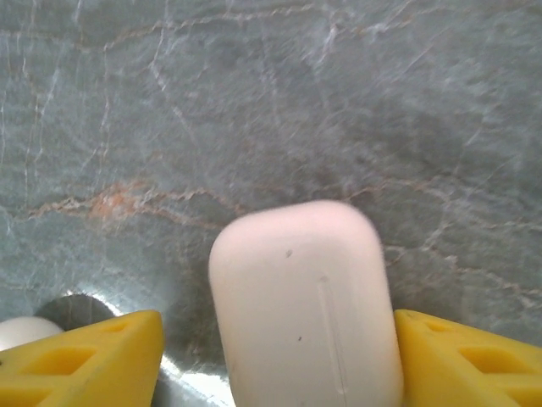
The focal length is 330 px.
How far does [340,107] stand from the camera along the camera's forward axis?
9.4 centimetres

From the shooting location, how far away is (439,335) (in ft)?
0.243

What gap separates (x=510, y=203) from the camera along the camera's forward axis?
89mm

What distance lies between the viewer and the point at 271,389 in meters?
0.075

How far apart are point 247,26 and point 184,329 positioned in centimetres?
9.3

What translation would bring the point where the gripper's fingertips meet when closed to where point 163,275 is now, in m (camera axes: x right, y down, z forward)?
(-0.035, -0.012, 0.009)

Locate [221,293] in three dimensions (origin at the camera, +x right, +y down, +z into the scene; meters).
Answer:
(-0.012, 0.022, 0.077)

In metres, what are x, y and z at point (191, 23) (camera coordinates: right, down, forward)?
(-0.025, -0.053, 0.099)

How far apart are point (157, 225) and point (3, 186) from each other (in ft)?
0.183

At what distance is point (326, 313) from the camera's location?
0.240 ft

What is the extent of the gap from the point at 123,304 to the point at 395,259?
85 millimetres

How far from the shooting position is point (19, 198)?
10.9cm

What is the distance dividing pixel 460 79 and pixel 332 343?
0.077 m

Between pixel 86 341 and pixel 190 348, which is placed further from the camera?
pixel 190 348

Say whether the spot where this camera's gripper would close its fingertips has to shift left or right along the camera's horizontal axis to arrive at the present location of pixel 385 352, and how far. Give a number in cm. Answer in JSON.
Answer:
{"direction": "right", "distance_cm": 2.5}

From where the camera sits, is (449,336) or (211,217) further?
(211,217)

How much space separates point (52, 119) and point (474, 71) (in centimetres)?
12.7

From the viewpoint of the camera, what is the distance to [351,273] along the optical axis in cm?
7.3

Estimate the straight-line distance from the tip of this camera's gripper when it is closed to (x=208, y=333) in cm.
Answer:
2.3

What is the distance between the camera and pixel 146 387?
8.3 cm

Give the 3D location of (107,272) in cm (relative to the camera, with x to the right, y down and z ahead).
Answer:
(-5.3, 2.3, 10.5)

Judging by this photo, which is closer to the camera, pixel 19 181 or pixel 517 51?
pixel 517 51

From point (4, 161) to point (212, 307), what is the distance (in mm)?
85

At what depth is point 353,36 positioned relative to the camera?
0.093 metres
